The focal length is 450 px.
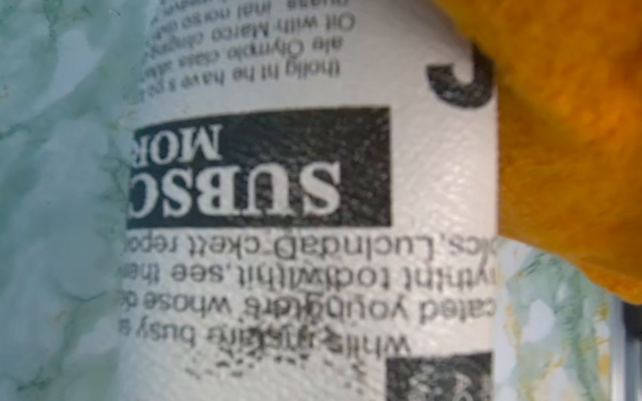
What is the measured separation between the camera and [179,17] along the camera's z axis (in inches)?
3.14

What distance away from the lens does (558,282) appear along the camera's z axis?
1.067ft

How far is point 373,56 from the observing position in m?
0.071

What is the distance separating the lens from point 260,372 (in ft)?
0.205

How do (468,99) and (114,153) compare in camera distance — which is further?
(114,153)

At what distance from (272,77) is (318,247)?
0.025 meters

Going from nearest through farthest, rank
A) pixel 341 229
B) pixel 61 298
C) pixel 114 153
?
pixel 341 229, pixel 61 298, pixel 114 153

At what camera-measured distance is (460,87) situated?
0.073 metres

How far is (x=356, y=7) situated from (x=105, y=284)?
22.7cm

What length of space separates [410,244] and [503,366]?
10.20 inches

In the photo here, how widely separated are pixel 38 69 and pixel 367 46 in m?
0.304

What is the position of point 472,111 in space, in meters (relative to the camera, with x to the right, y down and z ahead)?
(0.022, -0.012, 0.073)

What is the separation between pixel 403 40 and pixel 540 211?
0.047 metres

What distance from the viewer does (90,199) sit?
0.871ft

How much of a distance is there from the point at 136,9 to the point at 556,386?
0.376 meters

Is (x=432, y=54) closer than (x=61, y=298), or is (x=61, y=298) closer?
(x=432, y=54)

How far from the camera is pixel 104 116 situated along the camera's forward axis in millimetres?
293

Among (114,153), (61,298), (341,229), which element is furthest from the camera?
(114,153)

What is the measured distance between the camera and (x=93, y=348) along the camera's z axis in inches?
9.01

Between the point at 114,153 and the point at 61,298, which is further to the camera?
the point at 114,153

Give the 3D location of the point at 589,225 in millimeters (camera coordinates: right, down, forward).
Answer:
(54, 5, 97)

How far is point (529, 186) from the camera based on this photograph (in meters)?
0.091

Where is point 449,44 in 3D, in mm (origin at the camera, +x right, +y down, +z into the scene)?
(19, -22, 73)
